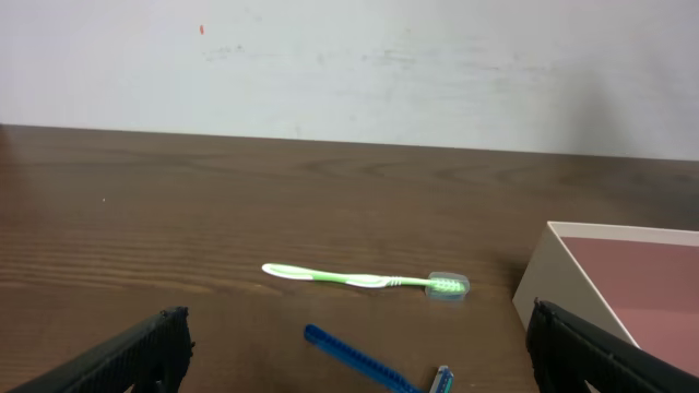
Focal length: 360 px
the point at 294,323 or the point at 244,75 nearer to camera The point at 294,323.
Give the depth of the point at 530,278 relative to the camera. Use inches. 11.6 in.
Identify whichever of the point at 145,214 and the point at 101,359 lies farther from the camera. The point at 145,214.
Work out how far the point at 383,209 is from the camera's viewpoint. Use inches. 17.7 in.
